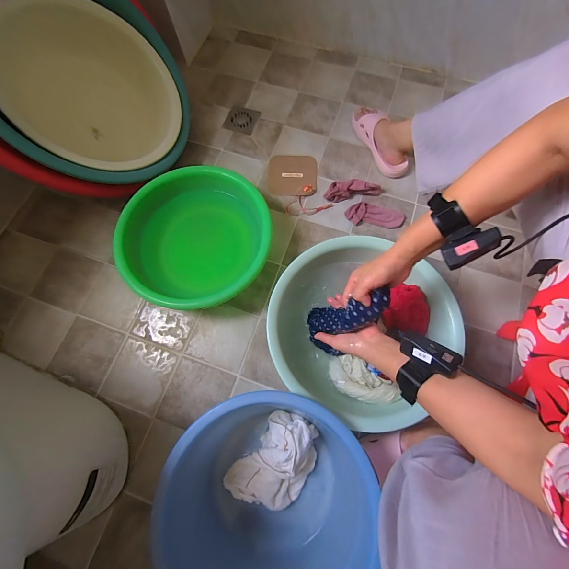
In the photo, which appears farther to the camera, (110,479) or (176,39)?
(176,39)

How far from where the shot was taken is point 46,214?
77.2 centimetres

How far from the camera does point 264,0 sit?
0.89 metres

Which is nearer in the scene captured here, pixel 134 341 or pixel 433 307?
pixel 433 307

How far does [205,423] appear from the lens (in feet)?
1.56

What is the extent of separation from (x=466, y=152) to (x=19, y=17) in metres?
0.97

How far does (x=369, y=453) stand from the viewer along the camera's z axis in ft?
1.79

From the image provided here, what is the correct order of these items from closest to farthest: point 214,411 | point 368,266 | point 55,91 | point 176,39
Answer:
point 368,266 < point 214,411 < point 55,91 < point 176,39

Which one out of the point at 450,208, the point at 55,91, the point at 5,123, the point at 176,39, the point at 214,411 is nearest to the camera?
the point at 450,208

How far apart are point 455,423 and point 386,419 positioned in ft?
0.67

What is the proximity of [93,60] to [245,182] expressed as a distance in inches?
19.88

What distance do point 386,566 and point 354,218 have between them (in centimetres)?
67.2

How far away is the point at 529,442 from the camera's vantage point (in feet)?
0.85

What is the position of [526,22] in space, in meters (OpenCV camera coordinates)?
(0.649, -0.703, 0.732)

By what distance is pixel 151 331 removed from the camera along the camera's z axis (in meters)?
0.70

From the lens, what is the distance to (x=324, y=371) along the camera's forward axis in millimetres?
616

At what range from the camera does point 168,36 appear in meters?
0.88

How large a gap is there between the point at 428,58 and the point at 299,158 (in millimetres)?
578

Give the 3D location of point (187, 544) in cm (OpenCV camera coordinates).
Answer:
(-17.5, 46.6, 48.9)

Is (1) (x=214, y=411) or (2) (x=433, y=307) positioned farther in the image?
(2) (x=433, y=307)

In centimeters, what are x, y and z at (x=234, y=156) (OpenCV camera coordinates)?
(-15.4, -39.8, 84.6)

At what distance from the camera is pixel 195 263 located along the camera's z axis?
2.366ft

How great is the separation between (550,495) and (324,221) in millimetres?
655
